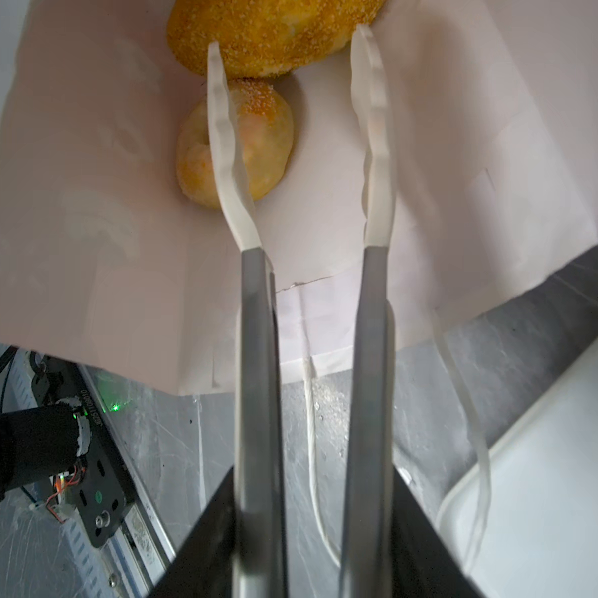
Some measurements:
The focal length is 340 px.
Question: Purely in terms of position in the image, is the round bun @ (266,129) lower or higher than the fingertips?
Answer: Higher.

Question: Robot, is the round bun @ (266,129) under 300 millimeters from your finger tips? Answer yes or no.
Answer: Yes.

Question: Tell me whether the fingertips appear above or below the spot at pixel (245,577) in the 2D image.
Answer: Above.

